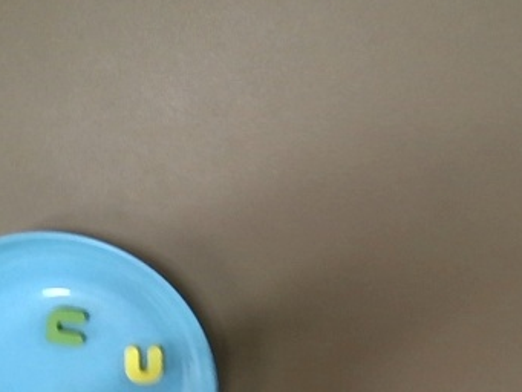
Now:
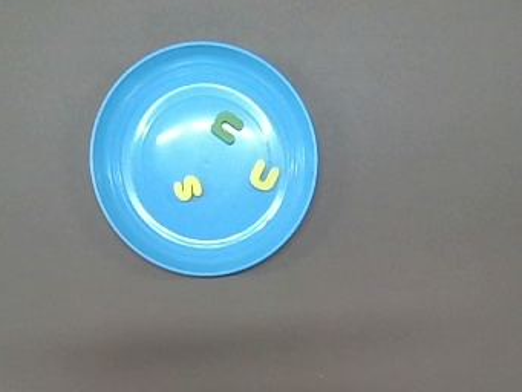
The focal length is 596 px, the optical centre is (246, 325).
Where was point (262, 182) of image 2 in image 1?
[146, 372]
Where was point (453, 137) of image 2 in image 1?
[368, 196]
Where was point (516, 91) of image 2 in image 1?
[426, 97]
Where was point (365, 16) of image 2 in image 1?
[173, 99]
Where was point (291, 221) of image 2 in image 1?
out of view
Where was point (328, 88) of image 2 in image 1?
[171, 214]
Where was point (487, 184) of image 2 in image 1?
[441, 234]
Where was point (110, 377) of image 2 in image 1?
out of view
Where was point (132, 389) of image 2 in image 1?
out of view
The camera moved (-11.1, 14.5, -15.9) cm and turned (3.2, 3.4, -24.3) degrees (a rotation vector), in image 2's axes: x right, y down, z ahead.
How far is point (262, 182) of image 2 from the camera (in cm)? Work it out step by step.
Same point in image 1: (146, 372)
Lens distortion: small
With the camera's turn undone = (146, 372) rotated by (-3.2, -3.4, 24.3) degrees = (92, 352)
Disparity in x = 92 - 262 = -170 px
Pixels from centre = 92 - 246 = -154 px
Depth = (focal length × move right - pixels from centre × move ahead) / disparity = (596 × (-11.1) - (-154) × (-15.9)) / (-170) = (-6615.6 - 2448.6) / (-170) = -9064.2 / (-170) = 53.3 cm
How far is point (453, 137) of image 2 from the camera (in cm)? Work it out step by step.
Same point in image 1: (368, 196)
Lens distortion: small
With the camera's turn undone = (368, 196) rotated by (-3.2, -3.4, 24.3) degrees = (366, 284)
Disparity in y = 284 - 137 = 147 px
Pixels from centre = 284 - 325 = -41 px
Depth = (focal length × move down - pixels from centre × move ahead) / disparity = (596 × 14.5 - (-41) × (-15.9)) / 147 = (8642 - 651.9) / 147 = 7990.1 / 147 = 54.4 cm
